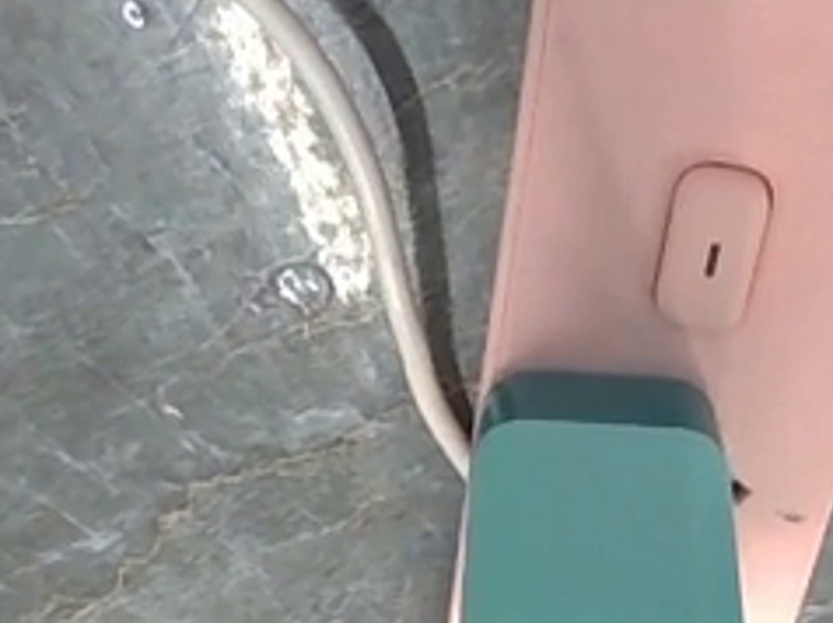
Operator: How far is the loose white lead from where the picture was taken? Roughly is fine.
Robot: I'd estimate 157 millimeters.
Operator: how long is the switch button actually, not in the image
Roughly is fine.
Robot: Around 17 millimeters long.
